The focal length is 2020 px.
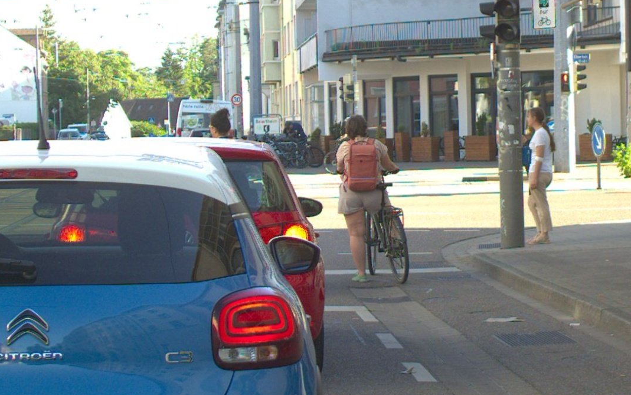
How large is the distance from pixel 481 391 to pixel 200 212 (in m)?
6.54

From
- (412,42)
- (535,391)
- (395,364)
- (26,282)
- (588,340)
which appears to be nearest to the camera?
(26,282)

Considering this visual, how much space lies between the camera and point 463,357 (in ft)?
46.0

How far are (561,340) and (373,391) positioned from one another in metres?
3.05

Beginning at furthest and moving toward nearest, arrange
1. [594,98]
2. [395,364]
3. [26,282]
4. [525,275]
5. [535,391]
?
[594,98], [525,275], [395,364], [535,391], [26,282]

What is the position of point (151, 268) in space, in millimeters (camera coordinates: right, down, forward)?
(-469, 200, 5792)

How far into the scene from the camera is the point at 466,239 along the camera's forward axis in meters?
26.3

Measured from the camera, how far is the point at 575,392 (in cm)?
1173

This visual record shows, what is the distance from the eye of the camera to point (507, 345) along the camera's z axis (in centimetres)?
1446

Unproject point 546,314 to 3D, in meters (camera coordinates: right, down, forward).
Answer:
(1.89, 0.95, 16.59)

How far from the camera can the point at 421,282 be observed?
20.3 meters

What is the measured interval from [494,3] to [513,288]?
55622 millimetres

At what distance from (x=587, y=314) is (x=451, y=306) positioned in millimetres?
1942

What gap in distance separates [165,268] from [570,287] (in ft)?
38.7

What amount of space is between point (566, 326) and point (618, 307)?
0.42 meters

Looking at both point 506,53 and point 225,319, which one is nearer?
point 225,319

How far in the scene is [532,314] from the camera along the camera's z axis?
16.6 metres

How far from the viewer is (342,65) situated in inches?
2913

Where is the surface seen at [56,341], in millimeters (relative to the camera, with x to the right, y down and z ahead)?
(-718, 394, 5609)

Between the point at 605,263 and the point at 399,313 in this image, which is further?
the point at 605,263

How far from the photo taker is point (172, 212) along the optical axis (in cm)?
589

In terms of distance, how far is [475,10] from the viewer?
243ft

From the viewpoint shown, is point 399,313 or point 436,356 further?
point 399,313
